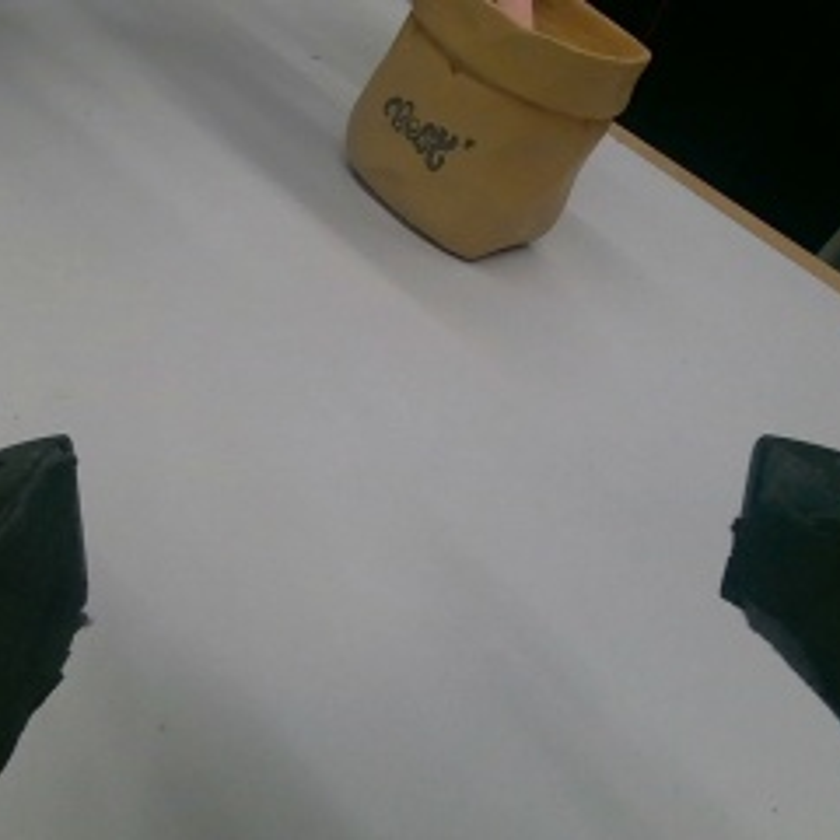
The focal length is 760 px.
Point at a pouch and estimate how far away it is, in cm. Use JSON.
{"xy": [491, 134], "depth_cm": 24.1}
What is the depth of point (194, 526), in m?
0.157
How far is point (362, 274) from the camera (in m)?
0.244
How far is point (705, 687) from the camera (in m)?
0.169
